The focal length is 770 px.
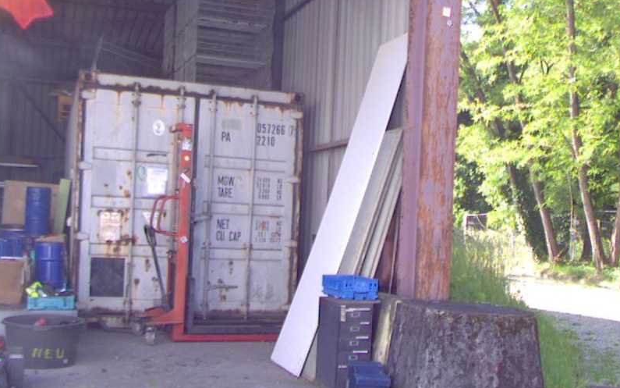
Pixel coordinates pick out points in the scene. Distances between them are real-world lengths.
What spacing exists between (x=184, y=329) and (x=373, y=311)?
241 centimetres

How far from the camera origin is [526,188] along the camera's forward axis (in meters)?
26.5

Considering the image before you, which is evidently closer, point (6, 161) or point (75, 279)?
point (75, 279)

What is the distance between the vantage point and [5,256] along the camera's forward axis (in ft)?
27.1

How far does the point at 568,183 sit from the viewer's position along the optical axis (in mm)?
24615

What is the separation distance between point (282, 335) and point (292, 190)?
223cm

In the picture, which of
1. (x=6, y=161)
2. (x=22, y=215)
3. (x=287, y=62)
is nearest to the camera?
(x=22, y=215)

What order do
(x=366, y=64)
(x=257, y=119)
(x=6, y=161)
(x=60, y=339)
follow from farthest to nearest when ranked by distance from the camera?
(x=6, y=161)
(x=257, y=119)
(x=366, y=64)
(x=60, y=339)

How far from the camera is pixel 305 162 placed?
31.1ft

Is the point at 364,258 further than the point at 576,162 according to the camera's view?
No

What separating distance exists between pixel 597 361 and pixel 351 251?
3677mm

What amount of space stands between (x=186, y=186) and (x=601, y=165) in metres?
17.5

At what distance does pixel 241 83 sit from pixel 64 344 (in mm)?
4294

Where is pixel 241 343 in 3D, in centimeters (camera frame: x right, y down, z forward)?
(-67, 141, 755)

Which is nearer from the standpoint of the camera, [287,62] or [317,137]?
[317,137]

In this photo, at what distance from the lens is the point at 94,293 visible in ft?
26.3

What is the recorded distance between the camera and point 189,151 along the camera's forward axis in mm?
7843

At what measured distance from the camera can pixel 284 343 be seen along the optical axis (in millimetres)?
6821

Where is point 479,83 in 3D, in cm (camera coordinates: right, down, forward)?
(588, -368, 2692)

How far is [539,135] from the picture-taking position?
78.2 feet

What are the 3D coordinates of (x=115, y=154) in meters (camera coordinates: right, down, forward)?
(-2.02, -0.39, 8.14)

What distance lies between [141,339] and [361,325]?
2.75m

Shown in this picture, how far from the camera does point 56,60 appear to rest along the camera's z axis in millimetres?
17733
